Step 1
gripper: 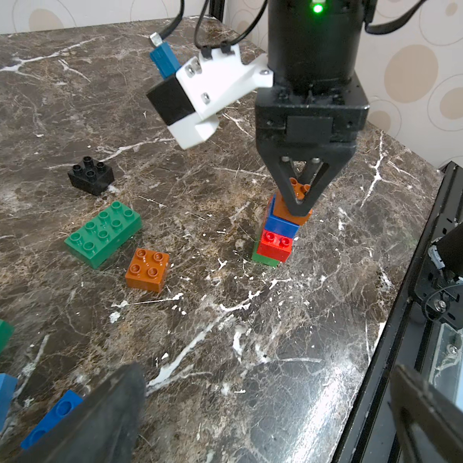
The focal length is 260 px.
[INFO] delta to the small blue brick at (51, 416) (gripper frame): left: 13.3cm, then down: 8.1cm, then forward: 3.3cm
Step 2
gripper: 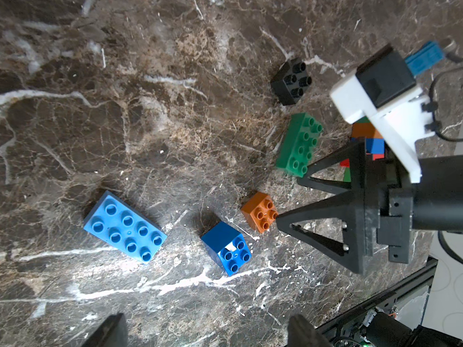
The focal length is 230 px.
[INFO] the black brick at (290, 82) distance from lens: 23.5cm
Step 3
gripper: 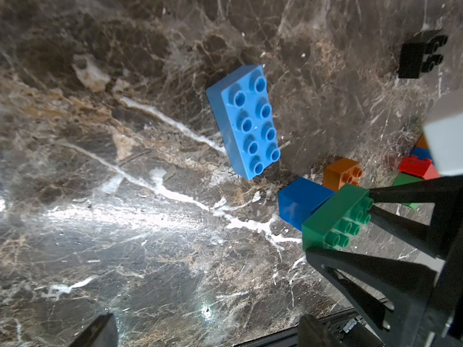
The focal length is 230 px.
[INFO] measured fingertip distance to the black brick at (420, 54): 30.4cm
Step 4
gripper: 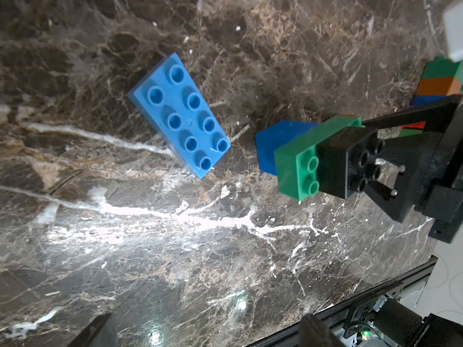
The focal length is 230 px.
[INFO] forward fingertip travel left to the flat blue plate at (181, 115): 7.8cm
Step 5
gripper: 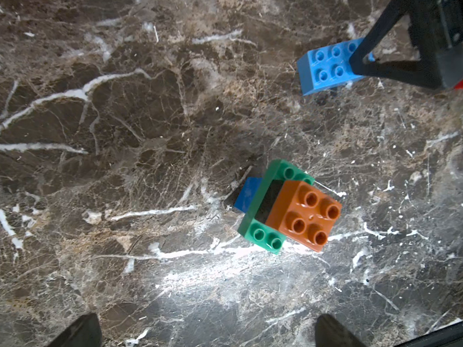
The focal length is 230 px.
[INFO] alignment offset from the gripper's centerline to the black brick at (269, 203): right: 4.7cm, then up: 1.2cm
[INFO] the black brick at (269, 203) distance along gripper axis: 8.2cm
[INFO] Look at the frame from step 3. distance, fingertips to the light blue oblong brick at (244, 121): 11.1cm
